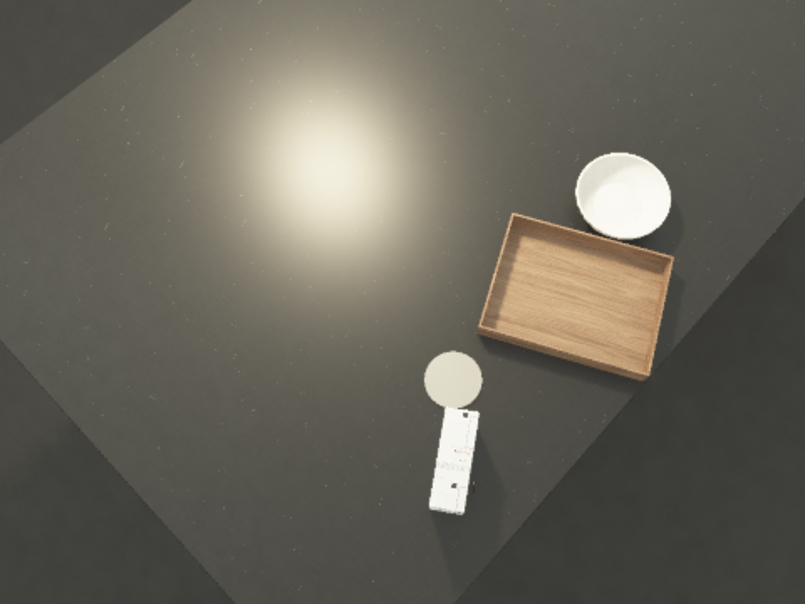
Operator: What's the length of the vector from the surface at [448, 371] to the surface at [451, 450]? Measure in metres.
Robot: 0.168
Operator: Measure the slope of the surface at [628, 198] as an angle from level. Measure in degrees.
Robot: 1
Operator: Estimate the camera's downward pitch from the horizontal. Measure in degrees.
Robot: 71
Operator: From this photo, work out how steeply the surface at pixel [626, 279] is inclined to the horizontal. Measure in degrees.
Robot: 0
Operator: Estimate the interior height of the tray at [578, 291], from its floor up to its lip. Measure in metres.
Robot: 0.036
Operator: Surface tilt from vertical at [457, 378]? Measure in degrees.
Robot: 90
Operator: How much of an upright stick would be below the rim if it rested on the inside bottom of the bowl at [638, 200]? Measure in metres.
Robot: 0.039
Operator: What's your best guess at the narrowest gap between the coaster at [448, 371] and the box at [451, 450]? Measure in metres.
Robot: 0.016
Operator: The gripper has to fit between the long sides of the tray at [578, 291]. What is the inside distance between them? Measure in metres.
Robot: 0.205
